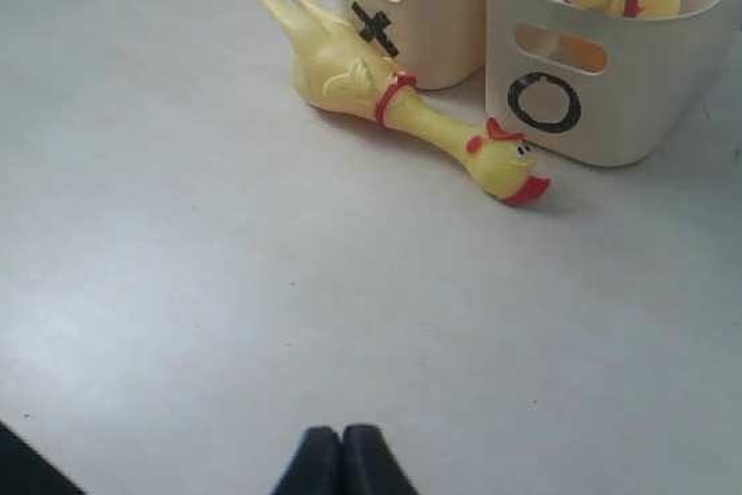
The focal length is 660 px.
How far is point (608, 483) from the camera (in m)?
0.409
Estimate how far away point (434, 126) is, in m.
0.571
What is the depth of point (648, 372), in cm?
45.1
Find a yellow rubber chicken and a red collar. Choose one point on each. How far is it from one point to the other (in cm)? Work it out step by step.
Yellow rubber chicken: at (341, 75), depth ≈ 58.4 cm
Red collar: at (404, 80), depth ≈ 58.4 cm
Gap across the image ≈ 5.6 cm
Depth gap = 58.4 - 58.4 = 0.0 cm
Straight-line distance = √(gap across the image² + depth gap²) = √(5.6² + 0.0²) = 5.6 cm
